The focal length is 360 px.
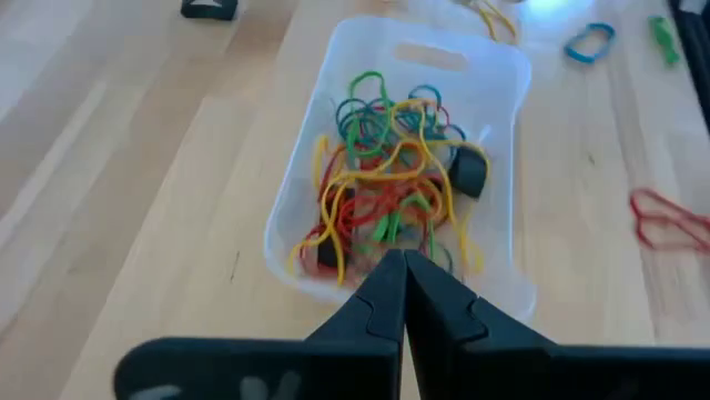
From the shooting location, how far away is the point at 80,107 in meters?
0.296

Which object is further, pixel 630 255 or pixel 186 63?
pixel 186 63

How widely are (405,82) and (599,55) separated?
0.764 feet

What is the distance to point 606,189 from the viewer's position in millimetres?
303

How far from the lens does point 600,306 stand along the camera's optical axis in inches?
10.13

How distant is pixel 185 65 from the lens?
12.82 inches

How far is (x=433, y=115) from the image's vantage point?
29.7cm

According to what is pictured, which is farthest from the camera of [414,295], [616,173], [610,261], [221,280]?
[616,173]

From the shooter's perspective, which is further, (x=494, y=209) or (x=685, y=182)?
(x=685, y=182)

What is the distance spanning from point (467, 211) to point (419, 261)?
195mm

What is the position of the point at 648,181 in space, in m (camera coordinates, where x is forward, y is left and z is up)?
(0.311, -0.254, 0.020)

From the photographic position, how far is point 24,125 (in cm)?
28.5

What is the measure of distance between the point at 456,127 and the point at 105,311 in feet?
0.957

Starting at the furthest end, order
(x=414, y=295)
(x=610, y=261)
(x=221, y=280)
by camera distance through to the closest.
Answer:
(x=610, y=261) → (x=221, y=280) → (x=414, y=295)

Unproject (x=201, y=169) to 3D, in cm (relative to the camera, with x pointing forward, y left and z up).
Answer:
(28.0, 12.2, 2.7)

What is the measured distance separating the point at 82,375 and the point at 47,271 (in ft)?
0.247

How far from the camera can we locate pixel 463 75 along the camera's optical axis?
0.333 meters

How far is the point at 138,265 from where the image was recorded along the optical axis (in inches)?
9.58

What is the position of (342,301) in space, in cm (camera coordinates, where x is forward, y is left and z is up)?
(24.3, 1.1, -6.6)

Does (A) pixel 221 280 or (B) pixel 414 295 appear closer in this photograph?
(B) pixel 414 295

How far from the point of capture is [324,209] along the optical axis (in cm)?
24.2

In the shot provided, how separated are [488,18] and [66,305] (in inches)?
17.97

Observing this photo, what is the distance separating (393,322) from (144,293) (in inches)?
9.05
